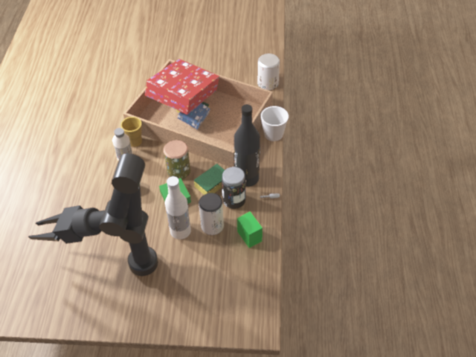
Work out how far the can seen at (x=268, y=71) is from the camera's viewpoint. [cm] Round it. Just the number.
203
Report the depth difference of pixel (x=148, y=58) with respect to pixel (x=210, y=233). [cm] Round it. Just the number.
51
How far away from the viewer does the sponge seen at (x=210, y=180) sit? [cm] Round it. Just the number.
181
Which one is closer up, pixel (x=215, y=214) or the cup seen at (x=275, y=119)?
pixel (x=215, y=214)
